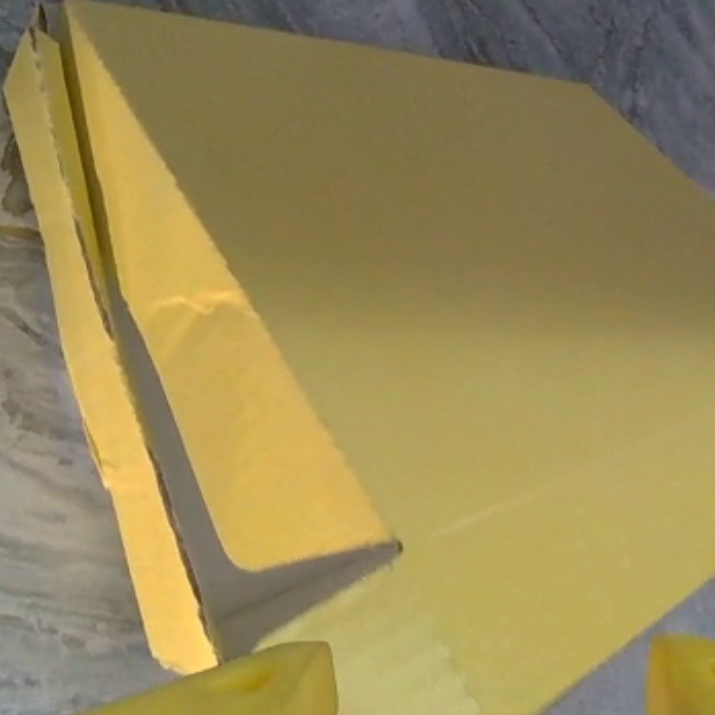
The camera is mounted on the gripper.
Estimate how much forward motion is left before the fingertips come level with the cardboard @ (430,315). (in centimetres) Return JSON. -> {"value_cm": 7.7}
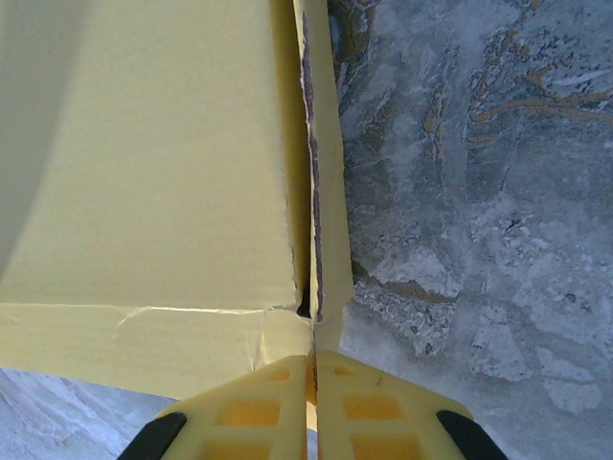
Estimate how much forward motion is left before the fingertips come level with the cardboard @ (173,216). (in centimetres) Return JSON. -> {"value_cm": 4.8}
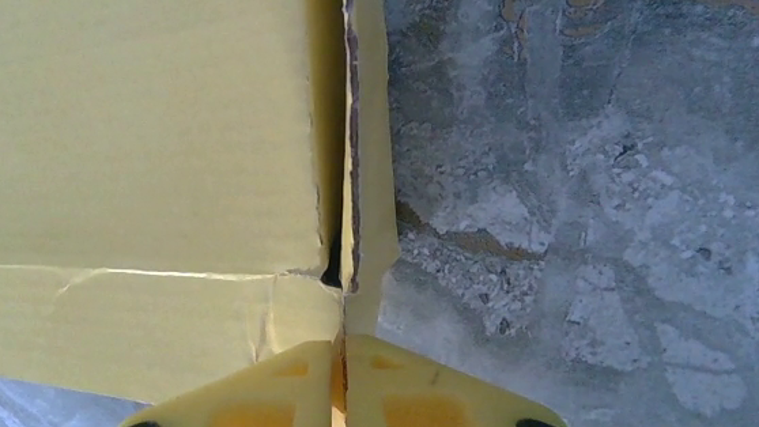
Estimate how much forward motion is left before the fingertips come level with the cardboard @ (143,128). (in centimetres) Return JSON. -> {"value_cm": 4.8}
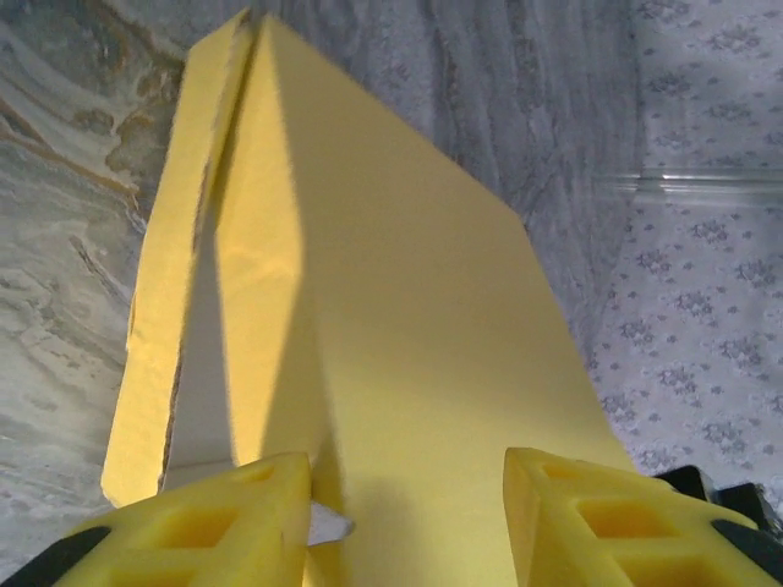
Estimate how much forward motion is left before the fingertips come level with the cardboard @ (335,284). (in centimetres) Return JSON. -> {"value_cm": 4.0}
